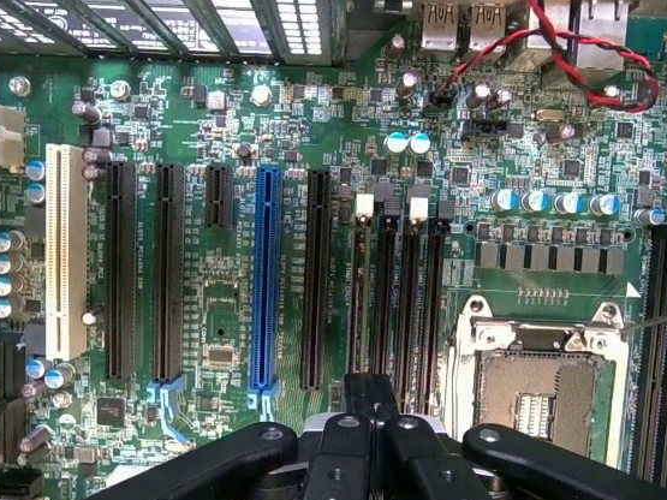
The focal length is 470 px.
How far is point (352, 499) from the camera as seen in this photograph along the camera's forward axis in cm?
7.7

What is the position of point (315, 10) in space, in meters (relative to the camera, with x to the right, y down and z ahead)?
(-0.005, -0.072, 0.142)

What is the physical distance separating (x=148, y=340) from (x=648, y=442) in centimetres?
21.9

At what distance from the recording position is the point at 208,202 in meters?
0.19

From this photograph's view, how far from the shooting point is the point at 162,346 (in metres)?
0.19

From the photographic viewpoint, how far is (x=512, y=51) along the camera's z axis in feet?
0.59

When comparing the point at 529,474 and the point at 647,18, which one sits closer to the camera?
the point at 529,474

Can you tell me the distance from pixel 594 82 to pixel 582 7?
0.03 m

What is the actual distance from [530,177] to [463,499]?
5.97 inches

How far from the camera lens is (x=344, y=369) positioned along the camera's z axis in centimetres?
20.2

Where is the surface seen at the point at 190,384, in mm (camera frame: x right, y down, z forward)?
(-62, 58, 204)

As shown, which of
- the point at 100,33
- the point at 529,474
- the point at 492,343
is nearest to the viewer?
the point at 529,474

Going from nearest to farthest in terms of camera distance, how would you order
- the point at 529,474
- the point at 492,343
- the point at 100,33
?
the point at 529,474 < the point at 100,33 < the point at 492,343

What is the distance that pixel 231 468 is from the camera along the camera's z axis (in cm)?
9.1

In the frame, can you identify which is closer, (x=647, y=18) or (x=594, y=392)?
(x=647, y=18)

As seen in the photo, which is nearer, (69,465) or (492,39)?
(492,39)

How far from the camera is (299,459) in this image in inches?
4.07

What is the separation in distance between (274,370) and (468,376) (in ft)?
0.27

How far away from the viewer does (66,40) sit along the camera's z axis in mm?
179

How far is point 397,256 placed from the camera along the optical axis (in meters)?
0.20

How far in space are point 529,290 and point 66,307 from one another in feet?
0.62

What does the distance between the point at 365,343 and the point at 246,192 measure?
0.08 m

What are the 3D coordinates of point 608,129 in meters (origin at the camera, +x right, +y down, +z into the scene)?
(0.114, -0.050, 0.195)
